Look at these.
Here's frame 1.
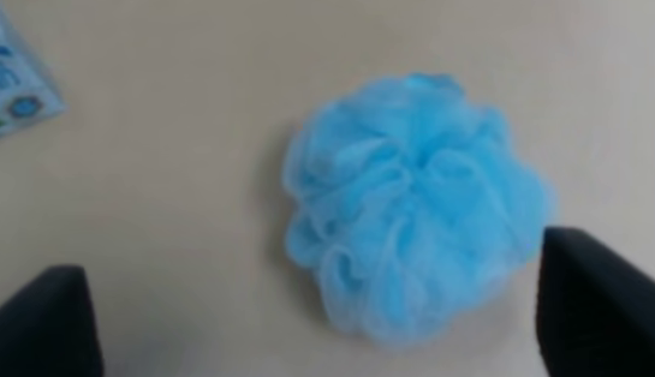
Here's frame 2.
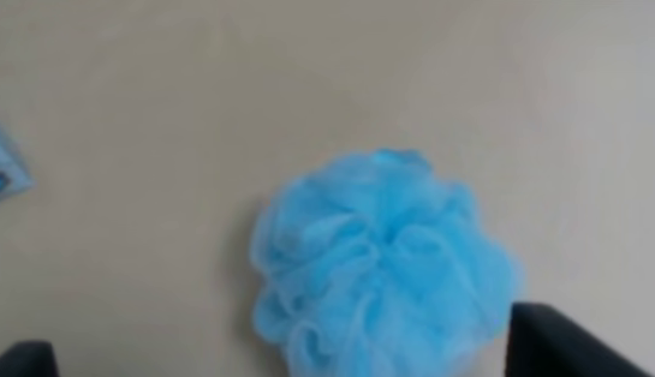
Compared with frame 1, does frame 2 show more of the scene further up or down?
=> up
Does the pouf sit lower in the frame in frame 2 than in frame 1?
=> yes
